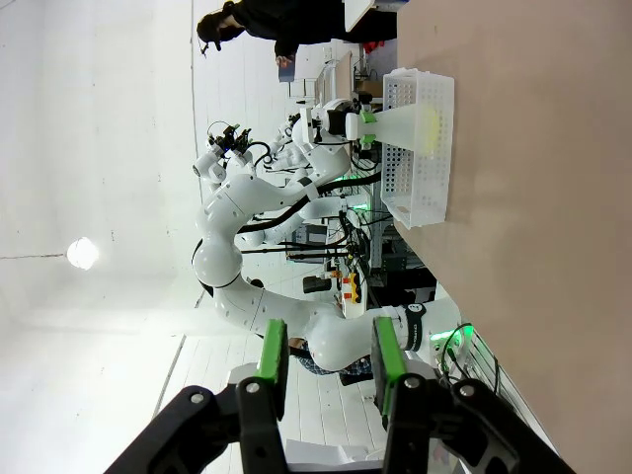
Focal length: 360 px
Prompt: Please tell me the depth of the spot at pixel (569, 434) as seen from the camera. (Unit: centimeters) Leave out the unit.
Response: 28.4

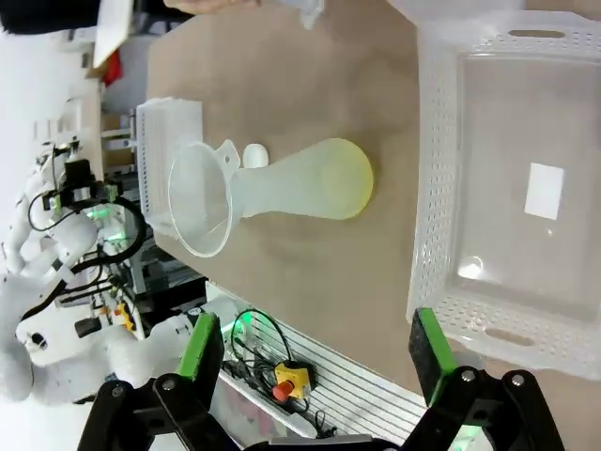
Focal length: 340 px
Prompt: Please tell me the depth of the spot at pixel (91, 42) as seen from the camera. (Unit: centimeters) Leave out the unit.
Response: 312.2

